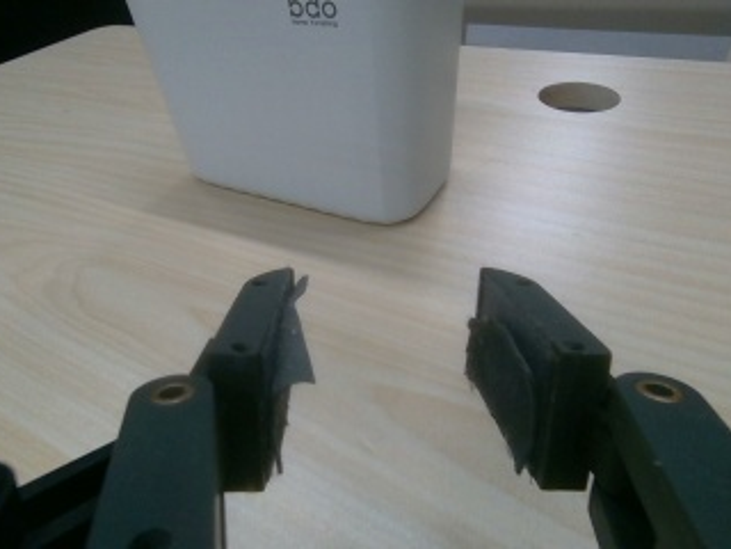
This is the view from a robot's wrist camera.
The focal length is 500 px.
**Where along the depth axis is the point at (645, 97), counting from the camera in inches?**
12.6 inches.

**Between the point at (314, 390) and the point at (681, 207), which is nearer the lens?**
The point at (314, 390).

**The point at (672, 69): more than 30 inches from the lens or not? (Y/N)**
N.

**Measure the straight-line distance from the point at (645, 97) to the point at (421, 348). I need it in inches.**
9.8 inches.

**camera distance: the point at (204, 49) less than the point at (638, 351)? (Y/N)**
N.

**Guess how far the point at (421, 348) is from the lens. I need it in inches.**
7.2 inches.

